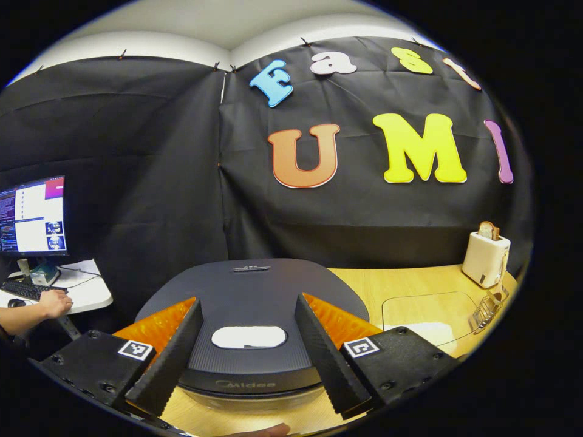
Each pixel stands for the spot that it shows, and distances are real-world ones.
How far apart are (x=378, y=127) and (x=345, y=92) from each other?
21.1 cm

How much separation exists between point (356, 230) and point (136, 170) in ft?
2.940

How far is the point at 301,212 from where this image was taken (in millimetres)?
691

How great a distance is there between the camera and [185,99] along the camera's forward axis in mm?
672

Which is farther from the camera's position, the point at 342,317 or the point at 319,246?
the point at 319,246

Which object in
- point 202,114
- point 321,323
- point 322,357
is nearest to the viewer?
point 322,357

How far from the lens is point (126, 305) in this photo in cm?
55.0

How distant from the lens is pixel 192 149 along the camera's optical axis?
0.733 m

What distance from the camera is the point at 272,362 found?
91 millimetres

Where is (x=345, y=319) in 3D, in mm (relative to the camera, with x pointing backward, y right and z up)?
(-106, 38, -73)

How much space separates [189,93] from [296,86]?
0.535 meters

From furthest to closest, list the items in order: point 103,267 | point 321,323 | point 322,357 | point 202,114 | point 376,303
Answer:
point 202,114 > point 103,267 > point 376,303 > point 321,323 > point 322,357

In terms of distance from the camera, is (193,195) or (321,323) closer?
(321,323)

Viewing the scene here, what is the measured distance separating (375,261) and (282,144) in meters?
0.611

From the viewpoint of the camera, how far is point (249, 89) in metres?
0.761

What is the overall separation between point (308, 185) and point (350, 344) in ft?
2.115

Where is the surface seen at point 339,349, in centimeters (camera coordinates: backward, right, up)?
(-7.5, 2.9, -7.4)

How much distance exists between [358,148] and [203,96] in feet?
2.657

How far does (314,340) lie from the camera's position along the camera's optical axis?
3.73 inches

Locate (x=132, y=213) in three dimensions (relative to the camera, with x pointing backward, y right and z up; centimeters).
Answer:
(-59.3, -64.4, 2.7)

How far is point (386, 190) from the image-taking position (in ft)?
1.893

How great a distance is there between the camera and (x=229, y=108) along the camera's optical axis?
79.2 cm

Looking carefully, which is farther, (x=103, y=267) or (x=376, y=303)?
(x=103, y=267)
